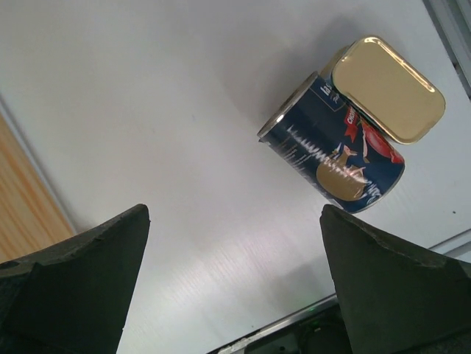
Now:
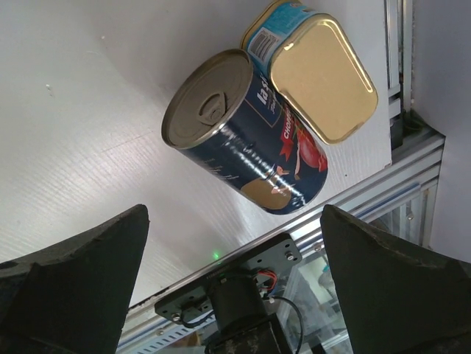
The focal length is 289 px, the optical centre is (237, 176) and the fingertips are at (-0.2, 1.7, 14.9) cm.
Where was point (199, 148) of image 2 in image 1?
[274, 129]
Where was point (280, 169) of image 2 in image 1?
[347, 148]
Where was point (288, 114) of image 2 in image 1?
[351, 109]
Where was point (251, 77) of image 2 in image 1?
[315, 78]
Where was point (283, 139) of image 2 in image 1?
[347, 123]
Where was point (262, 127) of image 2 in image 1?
[325, 109]
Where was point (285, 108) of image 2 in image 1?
[349, 105]
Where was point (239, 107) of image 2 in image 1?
[304, 94]
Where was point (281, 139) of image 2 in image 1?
[344, 122]
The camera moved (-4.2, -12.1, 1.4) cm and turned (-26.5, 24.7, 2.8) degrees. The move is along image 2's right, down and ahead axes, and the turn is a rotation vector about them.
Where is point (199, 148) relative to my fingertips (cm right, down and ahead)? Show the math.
Same point in image 1: (274, 129)
Lens distortion: small
Corrected for the turn = (274, 129) rotated by (26.5, -24.7, -2.8) degrees = (131, -40)
Parallax in y = -40 − 148 = -188 px
Pixels from centre = -40 − 176 = -216 px
Depth = (focal length × move down − pixels from centre × move ahead) / parallax = (289 × (-12.1) − (-216) × 1.4) / (-188) = (-3496.9 − (-302.4)) / (-188) = -3194.5 / (-188) = 17.0 cm
Right of the camera = (x − centre x) × depth / focal length = (199 − 237) × 17.0 / 289 = -2.2 cm
Down from the camera = (y − centre y) × depth / focal length = (148 − 176) × 17.0 / 289 = -1.6 cm
From the fingertips = (right, down, depth) − fingertips = (-2.2, -1.6, 17.0) − (-0.2, 1.7, 14.9) = (-2.0, -3.3, 2.1) cm
Between the fingers? no
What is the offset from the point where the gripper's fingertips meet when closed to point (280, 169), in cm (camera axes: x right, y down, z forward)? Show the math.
Same point in image 1: (347, 148)
Lens distortion: small
Corrected for the turn = (347, 148) rotated by (26.5, -24.7, -2.8) degrees = (217, -2)
Parallax in y = -2 − 169 = -171 px
Pixels from centre = -2 − 176 = -178 px
Depth = (focal length × move down − pixels from centre × move ahead) / parallax = (289 × (-12.1) − (-178) × 1.4) / (-171) = (-3496.9 − (-249.2)) / (-171) = -3247.7 / (-171) = 19.0 cm
Right of the camera = (x − centre x) × depth / focal length = (280 − 237) × 19.0 / 289 = 2.8 cm
Down from the camera = (y − centre y) × depth / focal length = (169 − 176) × 19.0 / 289 = -0.5 cm
From the fingertips = (right, down, depth) − fingertips = (2.8, -0.5, 19.0) − (-0.2, 1.7, 14.9) = (3.0, -2.2, 4.1) cm
Between the fingers? no
